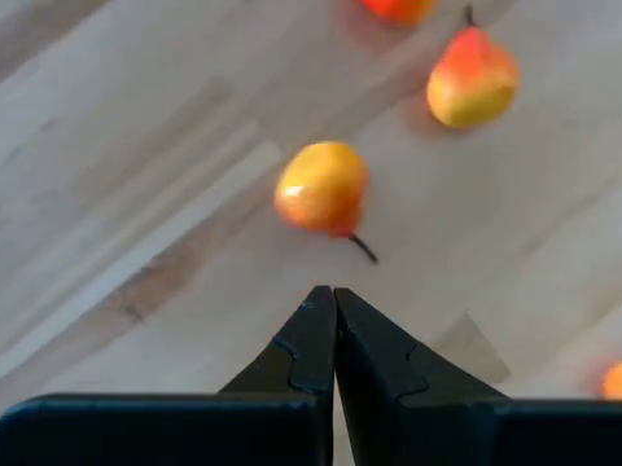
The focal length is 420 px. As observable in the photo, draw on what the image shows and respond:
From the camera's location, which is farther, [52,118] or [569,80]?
[569,80]

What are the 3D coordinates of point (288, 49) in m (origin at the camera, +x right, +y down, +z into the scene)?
(-0.009, -0.072, 0.164)

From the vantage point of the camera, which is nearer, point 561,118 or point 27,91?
point 27,91

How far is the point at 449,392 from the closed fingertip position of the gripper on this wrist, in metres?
0.054

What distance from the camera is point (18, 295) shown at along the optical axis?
152 millimetres

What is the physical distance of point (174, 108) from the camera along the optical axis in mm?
159

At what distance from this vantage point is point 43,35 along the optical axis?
0.152 metres

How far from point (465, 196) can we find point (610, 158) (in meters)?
0.065

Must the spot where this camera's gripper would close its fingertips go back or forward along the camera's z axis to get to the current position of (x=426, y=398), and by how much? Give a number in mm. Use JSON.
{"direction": "back", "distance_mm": 56}

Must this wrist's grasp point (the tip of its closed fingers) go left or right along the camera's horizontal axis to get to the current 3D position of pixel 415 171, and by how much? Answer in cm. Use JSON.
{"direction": "right", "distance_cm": 3.7}

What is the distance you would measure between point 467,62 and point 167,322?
0.145 metres

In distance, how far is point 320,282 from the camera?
0.546 ft

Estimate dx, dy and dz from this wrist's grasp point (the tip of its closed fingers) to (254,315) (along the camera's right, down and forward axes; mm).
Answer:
(-26, 12, 53)

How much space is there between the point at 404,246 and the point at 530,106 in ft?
0.256

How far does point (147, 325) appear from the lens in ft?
0.519

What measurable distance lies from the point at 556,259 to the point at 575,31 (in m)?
0.095

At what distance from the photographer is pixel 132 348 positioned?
157mm

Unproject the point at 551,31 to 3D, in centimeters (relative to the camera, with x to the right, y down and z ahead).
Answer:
(9.9, -8.3, 17.7)

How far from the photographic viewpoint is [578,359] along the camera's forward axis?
0.180m

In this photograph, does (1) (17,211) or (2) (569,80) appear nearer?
(1) (17,211)

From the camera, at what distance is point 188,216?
0.160 meters

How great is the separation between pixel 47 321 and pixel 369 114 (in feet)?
0.487

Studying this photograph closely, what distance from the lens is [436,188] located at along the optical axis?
17.1 cm

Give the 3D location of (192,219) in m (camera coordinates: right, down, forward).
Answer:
(-0.046, -0.005, 0.160)

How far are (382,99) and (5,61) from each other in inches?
5.70
